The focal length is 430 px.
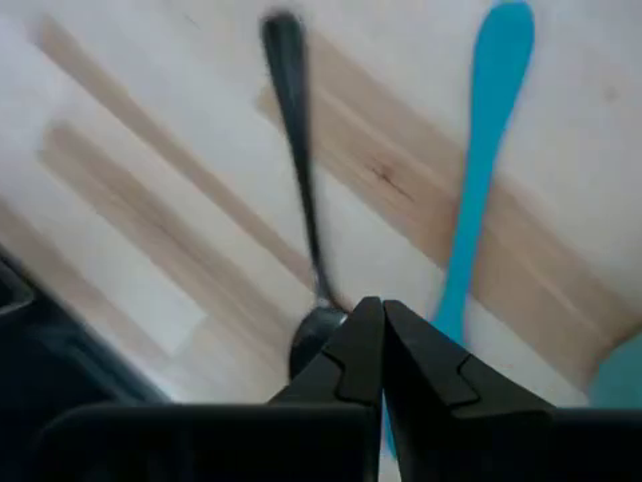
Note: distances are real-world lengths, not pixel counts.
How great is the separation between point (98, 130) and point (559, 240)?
0.199m

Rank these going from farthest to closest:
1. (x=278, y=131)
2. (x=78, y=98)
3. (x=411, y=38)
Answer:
(x=78, y=98), (x=278, y=131), (x=411, y=38)

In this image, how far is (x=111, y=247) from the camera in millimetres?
211

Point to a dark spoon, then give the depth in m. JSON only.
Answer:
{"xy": [302, 159], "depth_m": 0.176}

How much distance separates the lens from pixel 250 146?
18.2cm

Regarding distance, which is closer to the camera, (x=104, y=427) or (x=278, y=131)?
(x=104, y=427)

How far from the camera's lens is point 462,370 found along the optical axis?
6.7cm

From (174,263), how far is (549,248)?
0.159 m

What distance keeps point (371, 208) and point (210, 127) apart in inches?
2.96

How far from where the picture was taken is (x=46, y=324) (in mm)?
224

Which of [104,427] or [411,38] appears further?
[411,38]

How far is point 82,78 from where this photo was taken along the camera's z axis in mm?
197

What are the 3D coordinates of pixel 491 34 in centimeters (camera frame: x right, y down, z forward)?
(6.0, -7.2, 14.9)

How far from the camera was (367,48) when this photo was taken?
6.37 inches

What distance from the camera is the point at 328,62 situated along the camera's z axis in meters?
0.167

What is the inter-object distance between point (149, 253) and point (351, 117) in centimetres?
11.2

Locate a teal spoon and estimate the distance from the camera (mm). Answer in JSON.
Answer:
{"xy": [479, 134], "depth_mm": 156}

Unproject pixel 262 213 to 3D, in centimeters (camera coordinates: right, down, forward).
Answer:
(-2.4, -1.2, 18.6)

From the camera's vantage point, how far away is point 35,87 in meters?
0.204
